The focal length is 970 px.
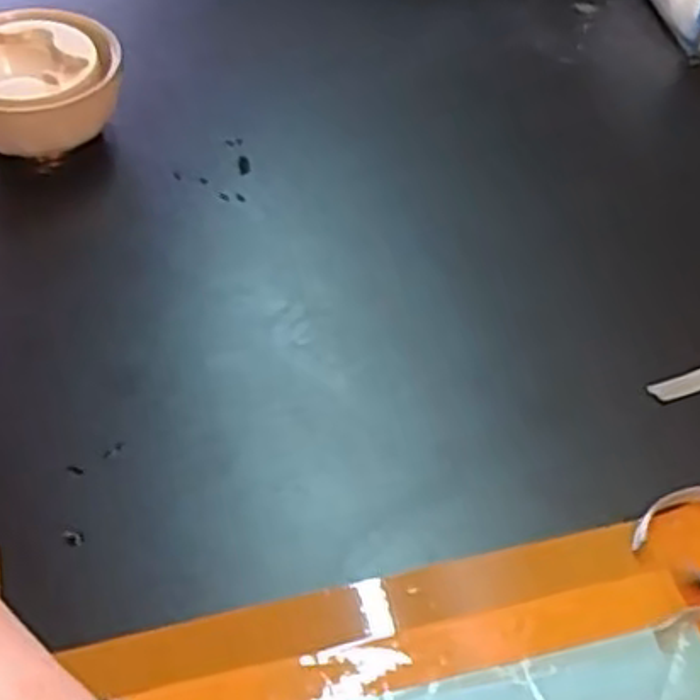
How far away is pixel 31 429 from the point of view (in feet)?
1.315

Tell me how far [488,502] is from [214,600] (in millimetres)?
113

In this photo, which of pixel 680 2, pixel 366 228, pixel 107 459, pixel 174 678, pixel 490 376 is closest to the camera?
pixel 174 678

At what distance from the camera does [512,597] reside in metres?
0.368

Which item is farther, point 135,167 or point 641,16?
point 641,16

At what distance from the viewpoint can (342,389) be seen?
1.393ft

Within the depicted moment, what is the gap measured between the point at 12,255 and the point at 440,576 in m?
0.263

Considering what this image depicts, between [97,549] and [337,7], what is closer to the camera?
[97,549]

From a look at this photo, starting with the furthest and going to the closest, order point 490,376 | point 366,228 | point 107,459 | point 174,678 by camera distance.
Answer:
1. point 366,228
2. point 490,376
3. point 107,459
4. point 174,678

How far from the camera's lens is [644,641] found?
35.9 centimetres

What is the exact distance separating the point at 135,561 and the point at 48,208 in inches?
8.49

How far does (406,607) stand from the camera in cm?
36.2

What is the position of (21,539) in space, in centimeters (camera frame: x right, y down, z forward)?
(-12.4, 7.1, 37.1)

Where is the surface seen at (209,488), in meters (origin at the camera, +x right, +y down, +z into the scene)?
(-0.056, 0.055, 0.390)

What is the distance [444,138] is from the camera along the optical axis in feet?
1.785

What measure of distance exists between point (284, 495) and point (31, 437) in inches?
4.19

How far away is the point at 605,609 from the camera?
0.366 meters

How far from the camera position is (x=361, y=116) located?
1.810ft

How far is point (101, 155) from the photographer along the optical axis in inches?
20.61

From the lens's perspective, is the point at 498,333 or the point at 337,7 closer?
the point at 498,333

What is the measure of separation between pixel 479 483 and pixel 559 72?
31.2cm

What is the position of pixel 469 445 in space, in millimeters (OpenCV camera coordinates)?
(50, 40, 412)

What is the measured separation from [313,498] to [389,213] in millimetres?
178
